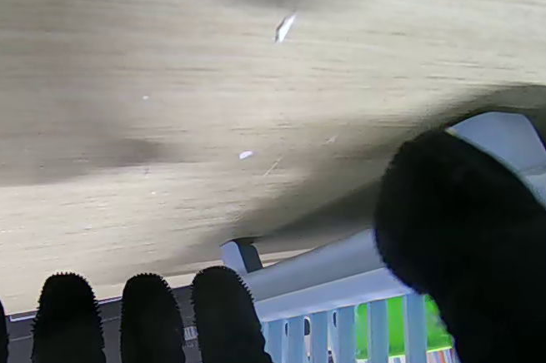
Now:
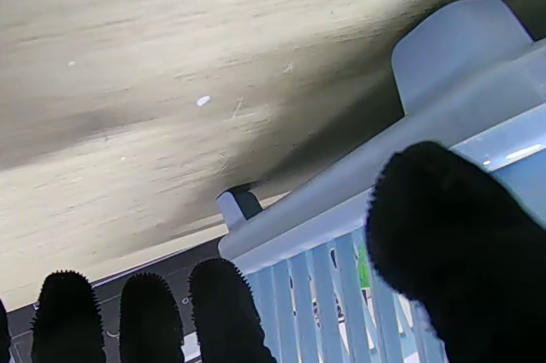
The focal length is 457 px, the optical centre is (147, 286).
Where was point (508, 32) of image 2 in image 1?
[531, 148]
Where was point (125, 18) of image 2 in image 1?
[209, 67]
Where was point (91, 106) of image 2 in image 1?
[146, 139]
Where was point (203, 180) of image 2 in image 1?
[216, 226]
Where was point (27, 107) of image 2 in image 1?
[88, 129]
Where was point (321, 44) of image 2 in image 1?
[365, 125]
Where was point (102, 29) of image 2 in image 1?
[186, 73]
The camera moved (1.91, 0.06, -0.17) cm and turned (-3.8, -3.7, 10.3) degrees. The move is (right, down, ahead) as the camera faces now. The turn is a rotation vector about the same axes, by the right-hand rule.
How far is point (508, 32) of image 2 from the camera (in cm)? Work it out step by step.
In image 1: (531, 148)
Lens distortion: too large to triangulate
Estimated depth ≈ 18.5 cm
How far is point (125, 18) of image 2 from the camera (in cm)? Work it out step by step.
In image 1: (209, 67)
Lens distortion: small
With the camera's turn undone = (209, 67) rotated by (3.8, 3.7, -10.3) degrees = (197, 16)
Shift in x = 197 - 125 = 72 px
Pixels from centre = 197 - 147 = 50 px
Depth = (focal length * move right - pixels from centre * move ahead) / shift = (457 * 1.91 - 50 * (-0.17)) / 72 = (872.87 - (-8.5)) / 72 = 881.37 / 72 = 12.2 cm
